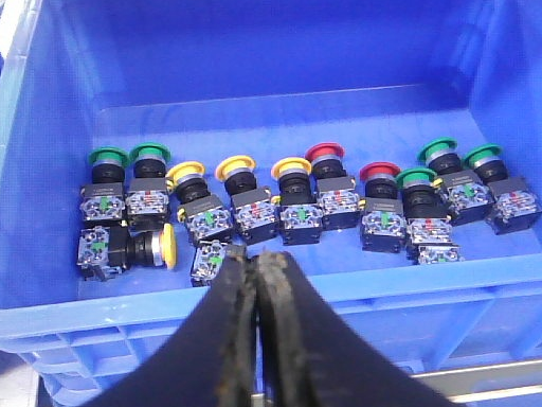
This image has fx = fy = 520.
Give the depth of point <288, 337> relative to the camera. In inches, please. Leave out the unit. 3.1
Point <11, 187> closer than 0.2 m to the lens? no
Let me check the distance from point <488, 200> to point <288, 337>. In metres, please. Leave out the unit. 0.426
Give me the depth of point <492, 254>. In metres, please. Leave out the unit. 0.463
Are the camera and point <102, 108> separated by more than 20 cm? yes
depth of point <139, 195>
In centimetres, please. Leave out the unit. 44.5
